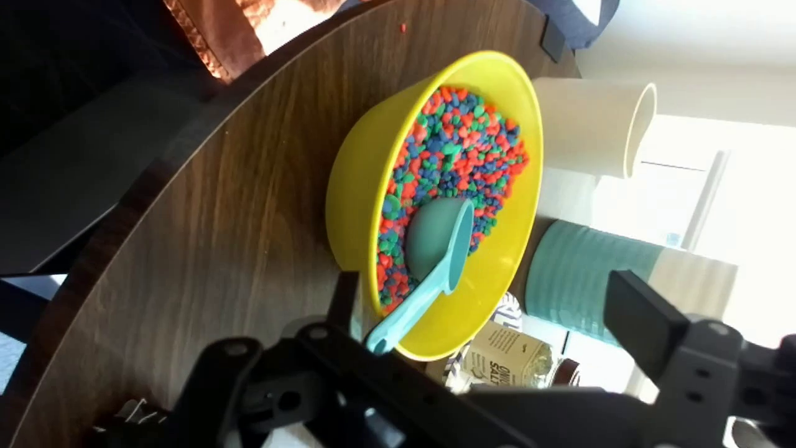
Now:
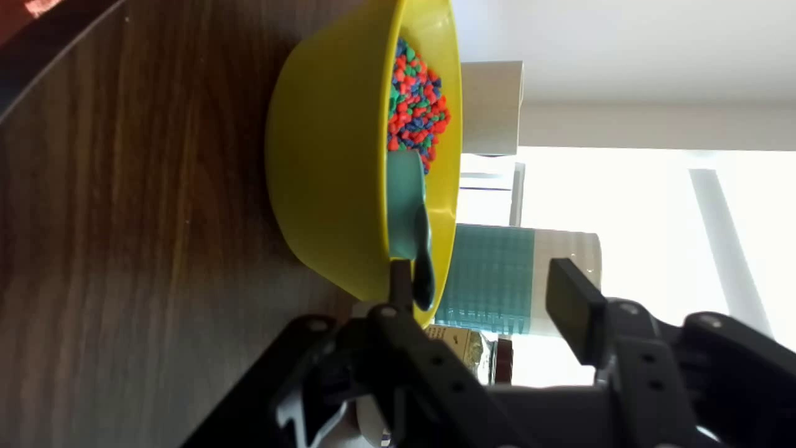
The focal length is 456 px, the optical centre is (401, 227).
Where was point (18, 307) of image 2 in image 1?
[153, 310]
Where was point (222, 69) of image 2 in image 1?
[301, 142]
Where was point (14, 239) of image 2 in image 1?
[152, 274]
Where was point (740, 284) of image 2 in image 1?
out of view
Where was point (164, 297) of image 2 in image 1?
[245, 301]
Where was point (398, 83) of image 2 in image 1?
[460, 139]
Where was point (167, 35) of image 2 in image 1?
[256, 132]
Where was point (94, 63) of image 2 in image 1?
[202, 166]
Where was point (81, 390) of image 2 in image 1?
[187, 354]
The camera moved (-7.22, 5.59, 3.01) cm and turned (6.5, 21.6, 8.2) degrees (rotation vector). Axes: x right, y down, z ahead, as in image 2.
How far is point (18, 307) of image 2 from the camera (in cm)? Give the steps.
Match in image 1: (153, 310)
Lens distortion: small
With the camera's turn undone = (153, 310) rotated by (-6.5, -21.6, -8.2) degrees = (-135, 473)
Parallax in y = 473 − 307 = 166 px
Pixels from centre = 473 − 227 = 246 px
Depth = (focal length × move down − pixels from centre × move ahead) / parallax = (456 × 5.59 − 246 × 3.01) / 166 = (2549.04 − 740.46) / 166 = 1808.58 / 166 = 10.9 cm
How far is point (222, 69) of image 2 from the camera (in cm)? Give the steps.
Match in image 1: (301, 142)
Lens distortion: small
With the camera's turn undone = (301, 142) rotated by (-6.5, -21.6, -8.2) degrees = (87, 216)
Parallax in y = 216 − 69 = 147 px
Pixels from centre = 216 − 227 = -11 px
Depth = (focal length × move down − pixels from centre × move ahead) / parallax = (456 × 5.59 − (-11) × 3.01) / 147 = (2549.04 − (-33.11)) / 147 = 2582.15 / 147 = 17.6 cm
